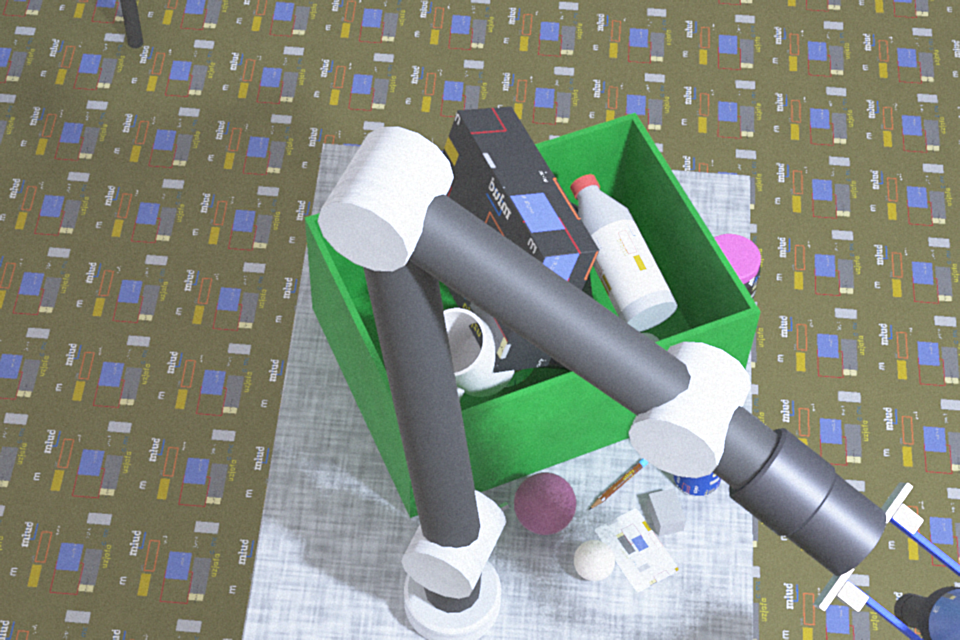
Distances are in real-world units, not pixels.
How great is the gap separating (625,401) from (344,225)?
27.5 cm

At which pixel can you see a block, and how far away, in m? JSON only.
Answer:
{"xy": [666, 512], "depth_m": 2.003}

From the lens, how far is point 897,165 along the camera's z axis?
3.239 meters

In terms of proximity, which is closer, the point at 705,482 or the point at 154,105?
the point at 705,482

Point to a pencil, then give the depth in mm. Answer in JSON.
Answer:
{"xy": [620, 482], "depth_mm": 2041}

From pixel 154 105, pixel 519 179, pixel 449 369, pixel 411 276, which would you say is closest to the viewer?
pixel 411 276

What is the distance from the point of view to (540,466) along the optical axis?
2.048 m

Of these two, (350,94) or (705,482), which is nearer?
(705,482)

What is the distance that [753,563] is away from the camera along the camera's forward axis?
2789 mm

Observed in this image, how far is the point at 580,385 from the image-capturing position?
6.373ft

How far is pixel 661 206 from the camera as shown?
83.85 inches

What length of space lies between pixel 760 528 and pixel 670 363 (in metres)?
1.364

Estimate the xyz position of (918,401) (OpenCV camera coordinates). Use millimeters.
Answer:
(693, 129, 2961)

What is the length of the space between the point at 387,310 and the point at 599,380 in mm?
180

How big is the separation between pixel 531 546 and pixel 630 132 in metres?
0.493

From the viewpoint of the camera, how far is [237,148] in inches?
126.90

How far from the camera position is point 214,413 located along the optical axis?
291.5 cm

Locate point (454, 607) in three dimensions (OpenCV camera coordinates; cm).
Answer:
(-2.6, 29.2, 190.6)

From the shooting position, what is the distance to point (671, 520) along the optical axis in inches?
78.65
